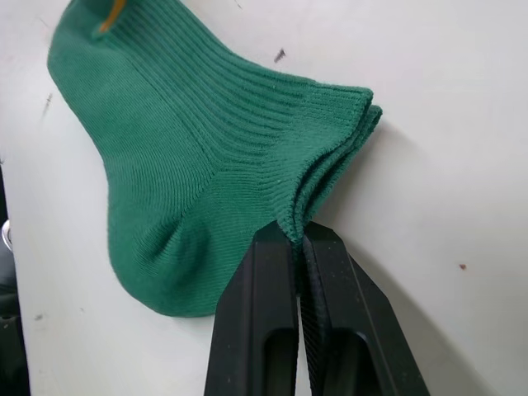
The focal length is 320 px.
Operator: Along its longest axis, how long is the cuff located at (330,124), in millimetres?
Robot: My estimate is 42 mm.
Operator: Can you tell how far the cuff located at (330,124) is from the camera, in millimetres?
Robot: 94 mm.
